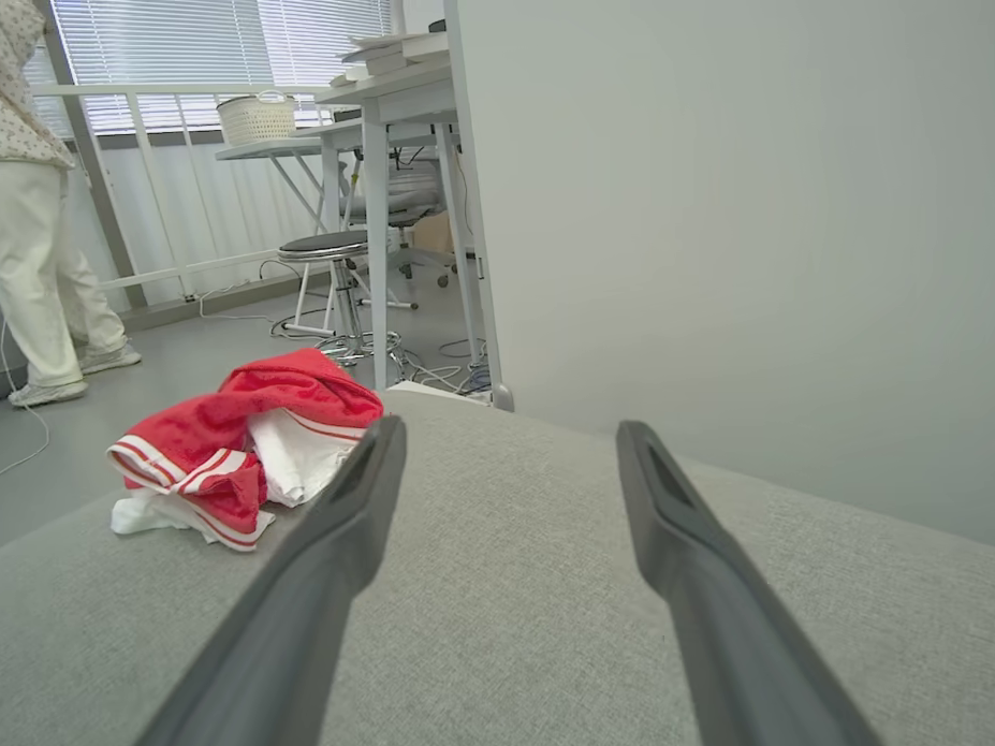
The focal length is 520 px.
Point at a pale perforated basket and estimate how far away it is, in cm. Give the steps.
Pixel: (261, 114)
Edge pixels: (222, 123), (295, 111)
Size in pixels = √((295 − 222)² + (123 − 111)²) = 74 px
Actual size ≈ 28.6 cm
Distance from the camera = focal length × actual size / size in pixels = 520 × 28.6 / 74 = 201.0 cm
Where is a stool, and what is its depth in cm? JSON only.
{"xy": [327, 248], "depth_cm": 137.4}
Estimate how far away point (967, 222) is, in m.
0.393
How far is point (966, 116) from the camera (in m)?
0.370
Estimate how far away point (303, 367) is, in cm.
46.7
